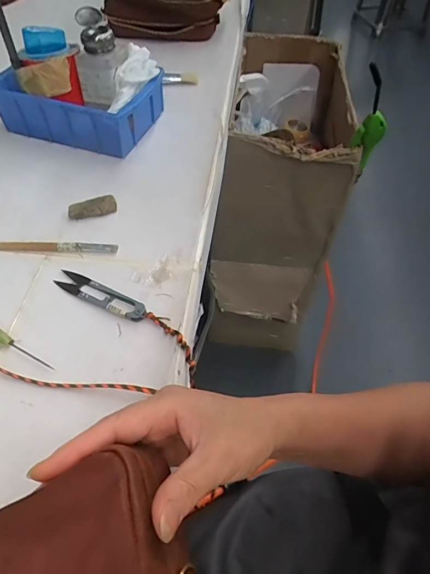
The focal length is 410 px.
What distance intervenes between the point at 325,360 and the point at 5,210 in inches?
36.81

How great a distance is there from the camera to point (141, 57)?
0.542m

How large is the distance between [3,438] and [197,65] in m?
0.664

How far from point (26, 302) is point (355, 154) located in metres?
0.545

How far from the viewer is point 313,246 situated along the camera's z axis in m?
0.852

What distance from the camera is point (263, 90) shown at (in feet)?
3.111

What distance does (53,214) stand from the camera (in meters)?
0.468

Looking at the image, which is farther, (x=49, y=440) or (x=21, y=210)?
(x=21, y=210)

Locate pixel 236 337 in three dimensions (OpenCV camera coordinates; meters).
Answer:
(0.063, 0.145, 1.187)

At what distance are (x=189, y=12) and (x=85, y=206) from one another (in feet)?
1.609

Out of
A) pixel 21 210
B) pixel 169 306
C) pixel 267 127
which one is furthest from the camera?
pixel 267 127

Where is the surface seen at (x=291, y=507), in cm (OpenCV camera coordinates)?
(8.0, 23.0, 42.9)

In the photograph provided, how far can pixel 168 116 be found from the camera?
1.925 ft

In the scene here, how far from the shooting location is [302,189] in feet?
2.423

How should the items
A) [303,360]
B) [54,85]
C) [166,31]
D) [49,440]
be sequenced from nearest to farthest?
[49,440]
[54,85]
[166,31]
[303,360]

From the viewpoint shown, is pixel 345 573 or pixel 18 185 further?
pixel 18 185

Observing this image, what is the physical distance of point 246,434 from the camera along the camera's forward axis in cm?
25.5

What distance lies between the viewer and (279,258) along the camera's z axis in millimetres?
897

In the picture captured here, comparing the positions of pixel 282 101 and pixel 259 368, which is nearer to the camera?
pixel 282 101

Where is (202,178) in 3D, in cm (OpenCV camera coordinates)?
(-1.5, -13.4, 50.7)

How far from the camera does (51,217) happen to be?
0.466 meters

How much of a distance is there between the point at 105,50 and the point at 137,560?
21.66 inches

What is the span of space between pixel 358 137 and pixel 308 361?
26.30 inches
